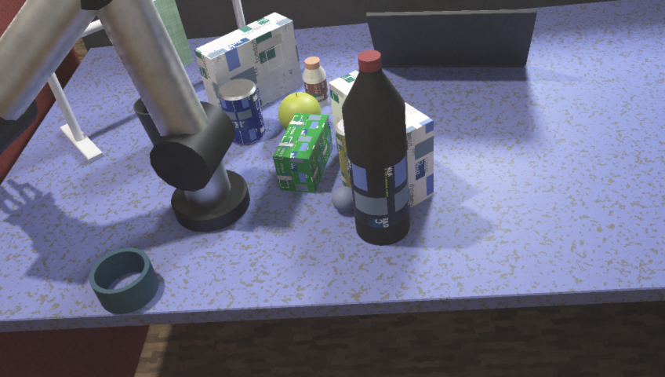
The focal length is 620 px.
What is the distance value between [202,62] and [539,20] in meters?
0.802

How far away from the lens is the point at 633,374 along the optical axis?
1.714 metres

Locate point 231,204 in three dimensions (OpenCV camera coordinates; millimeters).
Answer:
(-169, 27, 1039)

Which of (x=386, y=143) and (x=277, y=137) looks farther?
(x=277, y=137)

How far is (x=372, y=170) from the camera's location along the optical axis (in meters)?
0.879

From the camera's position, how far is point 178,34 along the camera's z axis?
130.0 centimetres

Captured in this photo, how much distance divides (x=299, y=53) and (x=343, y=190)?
57.1cm

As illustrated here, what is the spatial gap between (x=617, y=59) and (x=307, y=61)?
655 millimetres

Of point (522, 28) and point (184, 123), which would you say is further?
point (522, 28)

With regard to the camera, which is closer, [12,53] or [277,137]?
[12,53]

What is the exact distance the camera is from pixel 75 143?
127.3cm

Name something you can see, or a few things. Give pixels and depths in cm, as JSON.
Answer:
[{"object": "box", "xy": [303, 152], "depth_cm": 105.5}, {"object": "laptop", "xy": [452, 38], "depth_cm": 124.7}, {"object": "bottle", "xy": [377, 154], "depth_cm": 86.0}]

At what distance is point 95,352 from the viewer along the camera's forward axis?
1.655 meters

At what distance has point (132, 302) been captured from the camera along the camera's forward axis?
3.026 feet

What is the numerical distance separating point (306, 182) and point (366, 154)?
0.780ft

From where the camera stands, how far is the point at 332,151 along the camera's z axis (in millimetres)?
1176

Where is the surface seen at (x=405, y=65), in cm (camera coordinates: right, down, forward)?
(16.0, -27.1, 137.4)

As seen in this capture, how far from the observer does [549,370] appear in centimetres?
175.0
